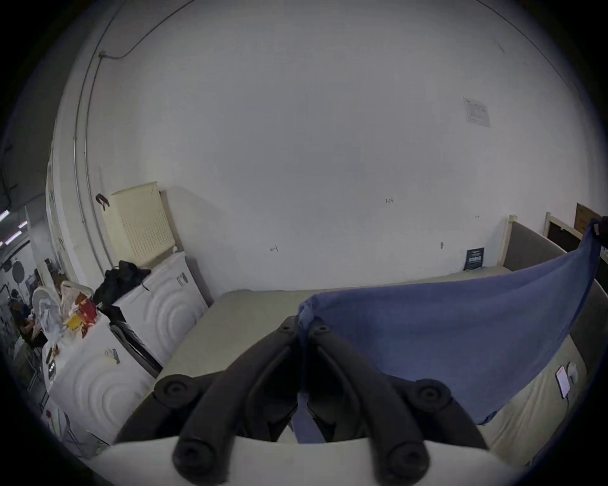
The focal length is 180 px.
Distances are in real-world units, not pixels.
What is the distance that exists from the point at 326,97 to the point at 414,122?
0.443m

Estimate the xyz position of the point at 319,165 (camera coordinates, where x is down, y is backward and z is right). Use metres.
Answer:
(-0.369, -0.797, 0.073)

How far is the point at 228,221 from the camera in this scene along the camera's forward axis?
98.0 centimetres

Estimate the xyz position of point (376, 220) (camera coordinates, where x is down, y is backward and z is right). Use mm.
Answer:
(-118, -853, 361)

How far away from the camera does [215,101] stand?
2.327 feet

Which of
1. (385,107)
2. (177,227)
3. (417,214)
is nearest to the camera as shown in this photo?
(385,107)

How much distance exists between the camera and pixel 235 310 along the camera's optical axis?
0.931 m

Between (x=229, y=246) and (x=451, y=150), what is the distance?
1376 mm

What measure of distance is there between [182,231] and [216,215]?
1.125ft

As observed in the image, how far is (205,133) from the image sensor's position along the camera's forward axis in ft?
2.590

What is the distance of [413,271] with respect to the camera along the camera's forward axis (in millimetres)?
920

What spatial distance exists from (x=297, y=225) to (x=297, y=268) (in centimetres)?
25.7

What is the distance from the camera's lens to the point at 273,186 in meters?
0.868

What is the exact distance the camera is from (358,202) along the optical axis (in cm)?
83.4

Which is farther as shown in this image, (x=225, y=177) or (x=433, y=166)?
(x=225, y=177)

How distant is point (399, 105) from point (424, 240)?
0.717 meters

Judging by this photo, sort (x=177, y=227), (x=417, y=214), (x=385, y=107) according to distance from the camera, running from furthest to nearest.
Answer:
(x=177, y=227) → (x=417, y=214) → (x=385, y=107)

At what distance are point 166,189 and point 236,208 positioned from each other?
1.959 feet

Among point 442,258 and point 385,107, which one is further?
point 442,258

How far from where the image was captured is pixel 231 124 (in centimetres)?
76.0

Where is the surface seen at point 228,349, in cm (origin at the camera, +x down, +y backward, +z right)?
(47.4, -67.3, -34.3)

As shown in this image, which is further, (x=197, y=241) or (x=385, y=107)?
(x=197, y=241)

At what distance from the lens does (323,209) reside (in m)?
0.875
